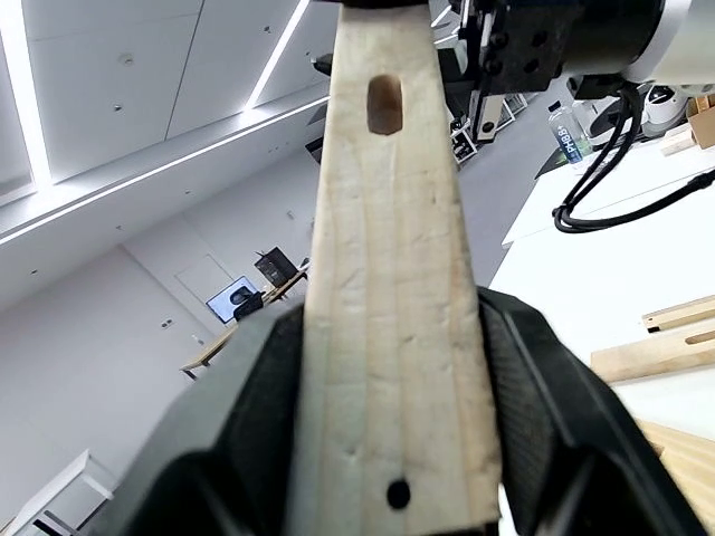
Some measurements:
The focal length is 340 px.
Q1. Check if the point at (651, 48) is closer to camera than the point at (361, 362). (yes/no)
A1. No.

Q2. Camera distance of the point at (654, 360)? In centimetres, please. A rough figure will do.
A2. Relative to the camera, the point at (654, 360) sits at a depth of 34 cm.

Q3. Who's closer to the camera, the leg at (391, 289) or the point at (657, 470)?
A3. Measured from the camera, the closer of the leg at (391, 289) and the point at (657, 470) is the point at (657, 470).

Q4. Let me know how far beyond the point at (491, 444) the point at (416, 134) sits along the viewing direction. In centimetres, please. A rough figure will do.
A4. Depth-wise, the point at (416, 134) exceeds the point at (491, 444) by 3 cm.

Q5. Does the point at (344, 77) sit beyond the 7 cm mark from the camera? (yes/no)
A5. Yes.

